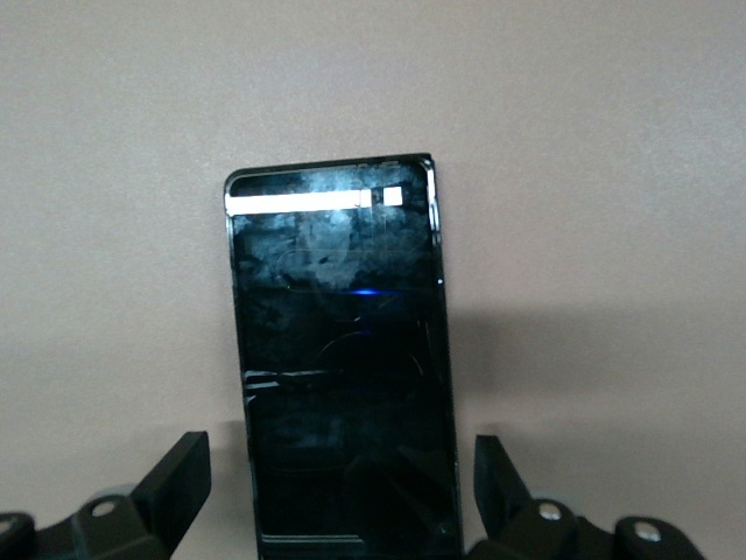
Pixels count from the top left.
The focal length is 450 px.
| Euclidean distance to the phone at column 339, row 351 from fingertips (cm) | 3.8 |
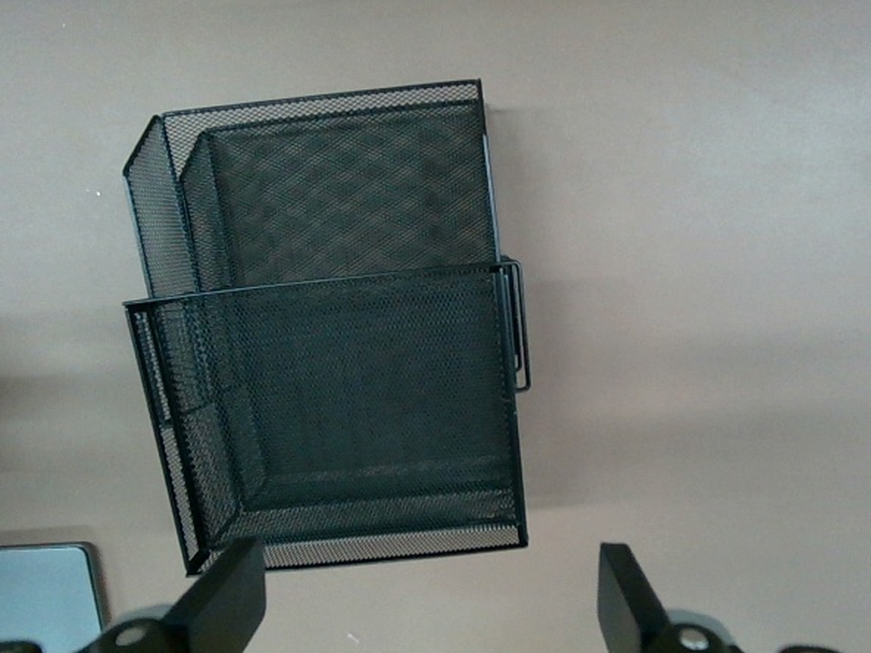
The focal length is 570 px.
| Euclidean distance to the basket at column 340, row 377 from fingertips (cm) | 37.8 |
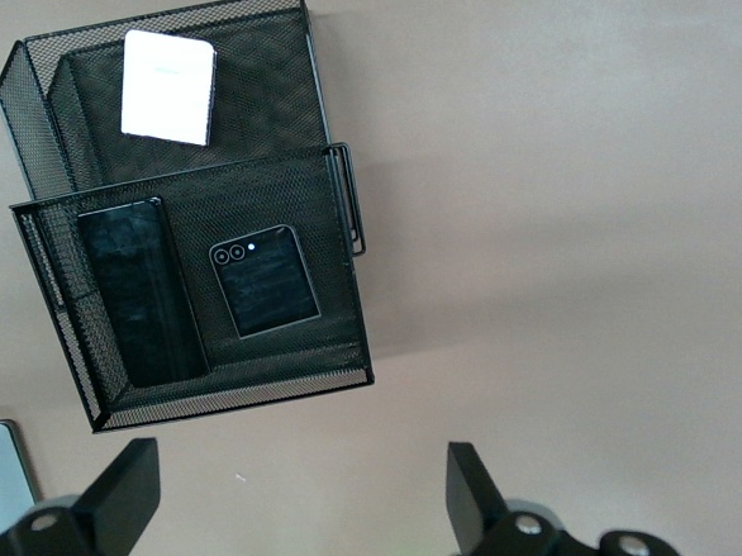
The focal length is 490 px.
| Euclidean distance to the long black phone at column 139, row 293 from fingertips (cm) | 28.5 |
